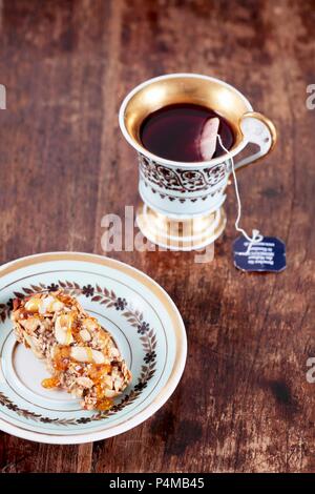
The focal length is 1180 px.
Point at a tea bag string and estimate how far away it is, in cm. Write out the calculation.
Position in the image: (237, 227)
Endpoints: (217, 134), (249, 251)
Size in pixels = sqrt((249 - 217)^2 + (251 - 134)^2) = 121 px
True size: about 7.6 cm
Depth = focal length * true size / size in pixels = 1180 * 7.6 / 121 = 74.1 cm
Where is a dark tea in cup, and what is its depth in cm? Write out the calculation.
Position in the image: (186, 132)
Endpoints: (140, 130), (233, 135)
Size in pixels = sqrt((233 - 140)^2 + (135 - 130)^2) = 93 px
True size: about 5.6 cm
Depth = focal length * true size / size in pixels = 1180 * 5.6 / 93 = 71.1 cm
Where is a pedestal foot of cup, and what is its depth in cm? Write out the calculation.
Position in the image: (181, 229)
Endpoints: (138, 225), (223, 230)
Size in pixels = sqrt((223 - 138)^2 + (230 - 225)^2) = 85 px
True size: about 5.3 cm
Depth = focal length * true size / size in pixels = 1180 * 5.3 / 85 = 73.6 cm
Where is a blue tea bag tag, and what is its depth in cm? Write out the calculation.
Position in the image: (259, 254)
Endpoints: (233, 252), (285, 255)
Size in pixels = sqrt((285 - 233)^2 + (255 - 252)^2) = 52 px
True size: about 3.2 cm
Depth = focal length * true size / size in pixels = 1180 * 3.2 / 52 = 72.6 cm
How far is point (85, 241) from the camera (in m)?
0.724
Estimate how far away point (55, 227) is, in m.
0.730
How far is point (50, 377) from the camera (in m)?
0.644
